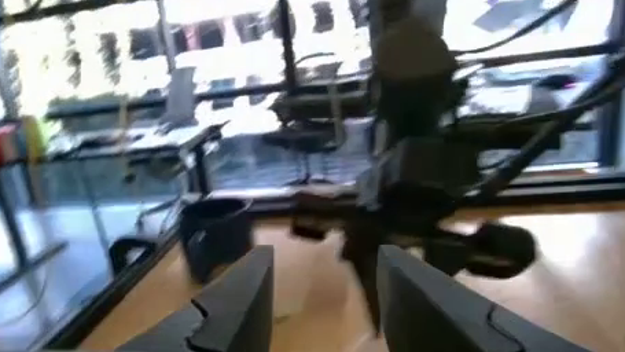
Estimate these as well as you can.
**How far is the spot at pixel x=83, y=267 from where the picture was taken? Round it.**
282 centimeters.

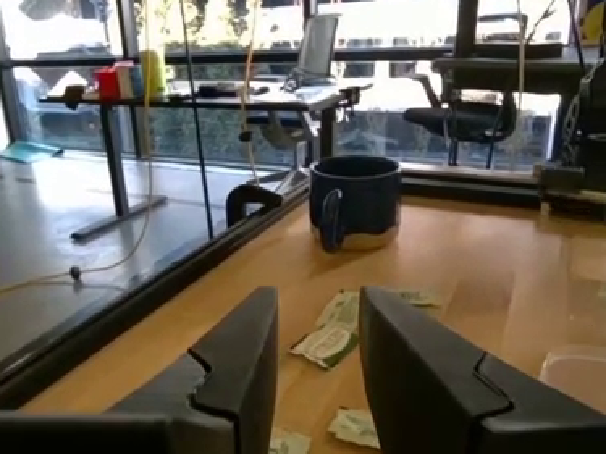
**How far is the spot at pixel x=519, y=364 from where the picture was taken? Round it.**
40 centimeters.

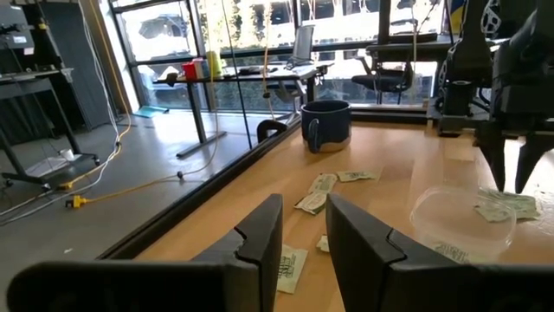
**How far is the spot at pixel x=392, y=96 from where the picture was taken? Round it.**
292 centimeters.

